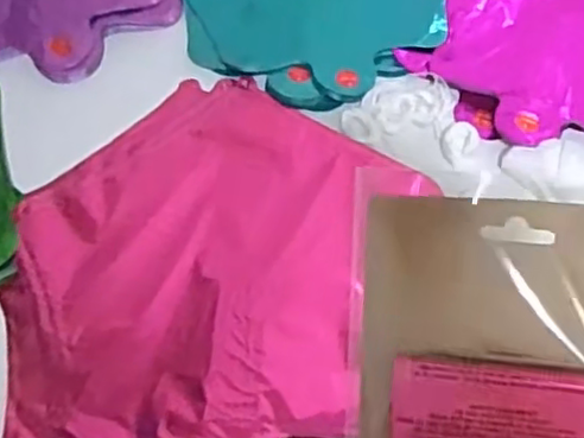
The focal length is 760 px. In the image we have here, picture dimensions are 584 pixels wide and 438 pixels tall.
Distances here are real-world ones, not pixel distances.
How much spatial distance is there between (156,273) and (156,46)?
0.19 meters

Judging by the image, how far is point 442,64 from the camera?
1.751 feet

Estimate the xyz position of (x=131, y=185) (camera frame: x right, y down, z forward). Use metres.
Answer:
(-0.097, -0.023, 0.497)

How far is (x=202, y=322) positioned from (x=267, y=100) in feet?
0.55

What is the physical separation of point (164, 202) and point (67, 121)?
0.10 meters

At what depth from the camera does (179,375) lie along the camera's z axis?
42.3cm

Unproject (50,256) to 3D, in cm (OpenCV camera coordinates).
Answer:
(-13.4, 1.9, 46.8)

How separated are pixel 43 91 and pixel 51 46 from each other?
36mm

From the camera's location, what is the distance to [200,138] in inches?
20.34

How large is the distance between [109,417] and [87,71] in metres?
0.25

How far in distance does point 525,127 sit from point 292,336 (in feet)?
0.67

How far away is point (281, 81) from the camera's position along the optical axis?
0.53 metres

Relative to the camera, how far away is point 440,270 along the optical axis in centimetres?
28.9

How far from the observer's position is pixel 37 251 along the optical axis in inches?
18.60

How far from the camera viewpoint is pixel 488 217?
286mm

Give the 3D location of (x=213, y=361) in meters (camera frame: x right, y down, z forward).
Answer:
(-0.038, 0.071, 0.419)

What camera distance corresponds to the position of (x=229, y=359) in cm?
41.8

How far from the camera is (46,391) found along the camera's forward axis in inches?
17.05
